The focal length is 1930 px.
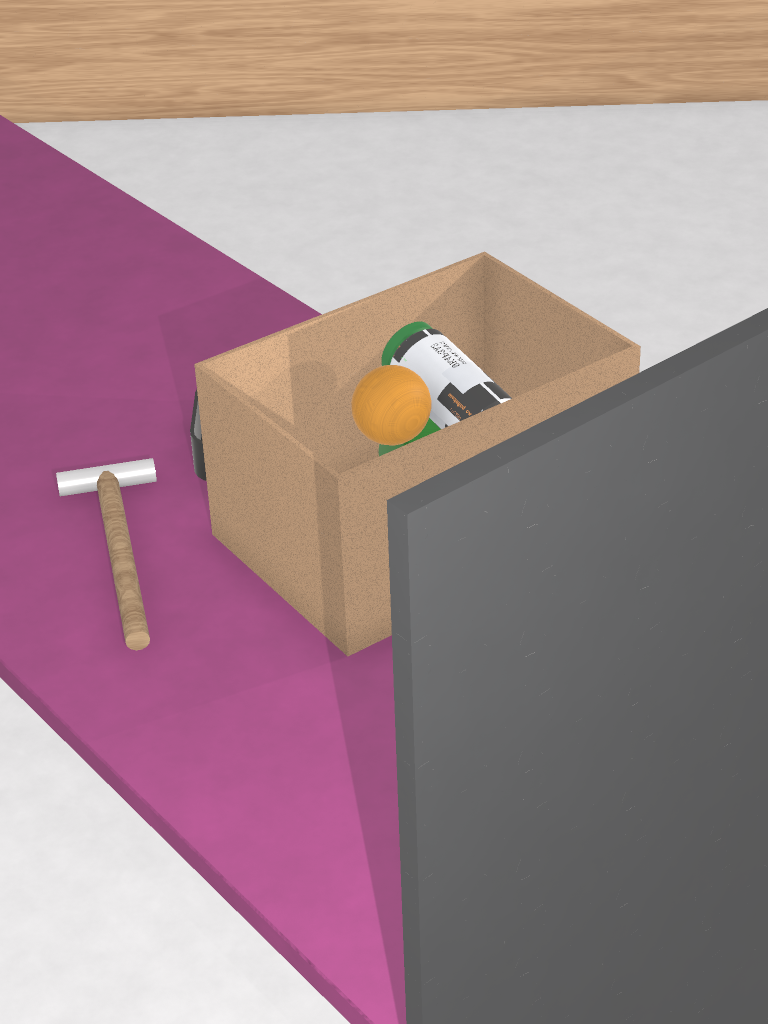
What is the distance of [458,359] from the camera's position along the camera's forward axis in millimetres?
2007

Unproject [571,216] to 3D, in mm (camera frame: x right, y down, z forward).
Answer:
(424, -668, 4359)

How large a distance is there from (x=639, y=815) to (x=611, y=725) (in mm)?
126

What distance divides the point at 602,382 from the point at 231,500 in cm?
40.8

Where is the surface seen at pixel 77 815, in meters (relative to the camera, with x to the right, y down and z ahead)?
(-0.458, 0.454, 2.881)

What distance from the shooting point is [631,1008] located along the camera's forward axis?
1.685 meters

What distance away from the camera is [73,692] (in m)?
1.913

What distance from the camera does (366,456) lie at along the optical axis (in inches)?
86.38

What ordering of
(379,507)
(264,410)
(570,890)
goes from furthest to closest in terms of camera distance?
(264,410) → (379,507) → (570,890)

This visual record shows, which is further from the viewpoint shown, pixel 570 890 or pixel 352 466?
pixel 352 466

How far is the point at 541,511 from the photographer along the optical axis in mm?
1270

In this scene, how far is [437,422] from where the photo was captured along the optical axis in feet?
6.581

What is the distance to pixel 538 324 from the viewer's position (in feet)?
6.938

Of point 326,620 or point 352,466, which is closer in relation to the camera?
point 326,620

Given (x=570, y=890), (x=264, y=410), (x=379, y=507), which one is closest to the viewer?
(x=570, y=890)

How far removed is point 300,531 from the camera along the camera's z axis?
1.925 m

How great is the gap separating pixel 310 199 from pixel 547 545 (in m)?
3.273

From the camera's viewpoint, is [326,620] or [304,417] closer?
[326,620]

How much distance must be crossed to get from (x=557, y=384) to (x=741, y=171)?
2.743 meters

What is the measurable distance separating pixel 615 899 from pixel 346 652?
0.465 metres

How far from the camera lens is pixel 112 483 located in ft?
7.079

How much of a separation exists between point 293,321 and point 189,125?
8.095 ft

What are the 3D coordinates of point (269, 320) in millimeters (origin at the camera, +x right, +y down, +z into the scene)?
(-147, -247, 2483)
